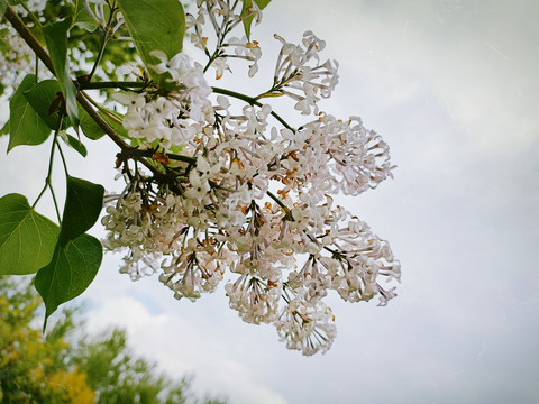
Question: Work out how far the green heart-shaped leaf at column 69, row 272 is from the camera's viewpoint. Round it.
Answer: 50 centimetres

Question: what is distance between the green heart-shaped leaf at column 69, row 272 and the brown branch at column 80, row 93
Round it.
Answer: 13 centimetres

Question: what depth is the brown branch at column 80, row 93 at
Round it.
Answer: 44 centimetres

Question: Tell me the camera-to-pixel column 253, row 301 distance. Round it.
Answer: 53 centimetres

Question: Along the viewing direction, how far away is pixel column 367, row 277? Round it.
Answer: 47 centimetres

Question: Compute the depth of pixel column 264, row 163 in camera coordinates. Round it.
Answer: 42 centimetres

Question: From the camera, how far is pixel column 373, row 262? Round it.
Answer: 48 centimetres

